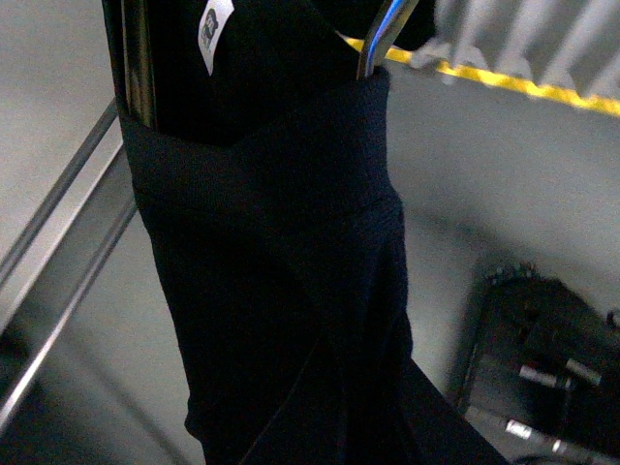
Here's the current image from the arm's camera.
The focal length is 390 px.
Prompt: Give the depth of pixel x=375, y=329 relative to the camera. Measure in centimeters. Number only.
Response: 7.0

Prompt: Which is the more distant of pixel x=123, y=99 and pixel x=366, y=429?
Response: pixel x=123, y=99

Prompt: Find the distance between pixel x=171, y=233 and the camera. Measure in centimeters. Number only.
Response: 12.0

Prompt: What's the depth to pixel x=212, y=190, in centimeters? Number only.
Response: 10.1

